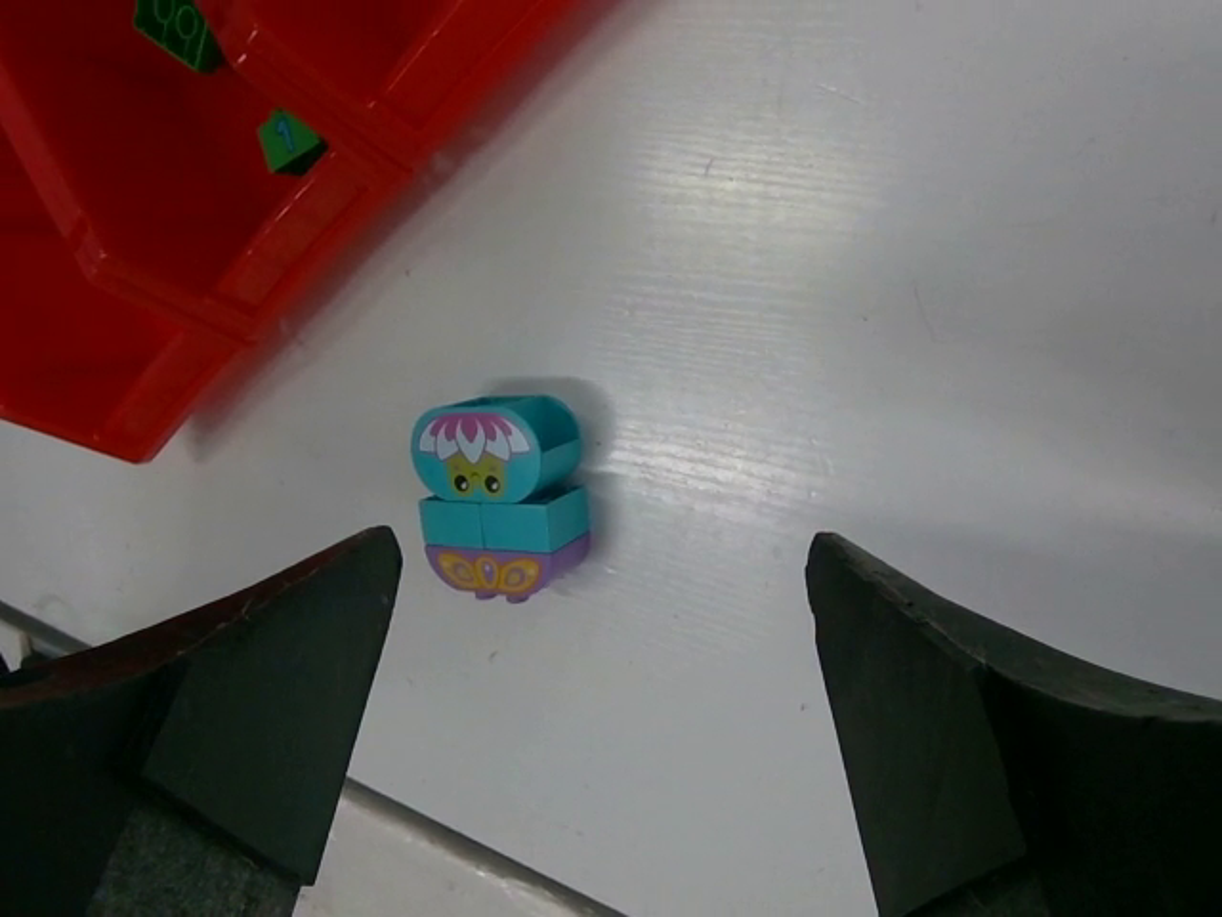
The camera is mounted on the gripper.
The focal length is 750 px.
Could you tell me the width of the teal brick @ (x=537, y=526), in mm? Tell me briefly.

In reality, the teal brick @ (x=537, y=526) is 21 mm wide.

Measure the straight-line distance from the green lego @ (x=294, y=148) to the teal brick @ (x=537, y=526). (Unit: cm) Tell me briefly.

distance from the green lego @ (x=294, y=148) to the teal brick @ (x=537, y=526) is roughly 17.9 cm

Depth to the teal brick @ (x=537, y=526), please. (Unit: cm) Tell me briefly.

Measured from the camera, the teal brick @ (x=537, y=526) is 28.7 cm away.

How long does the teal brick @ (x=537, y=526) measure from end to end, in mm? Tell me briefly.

Taking its longest dimension, the teal brick @ (x=537, y=526) measures about 43 mm.

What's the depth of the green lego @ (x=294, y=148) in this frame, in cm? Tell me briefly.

The green lego @ (x=294, y=148) has a depth from the camera of 29.6 cm.

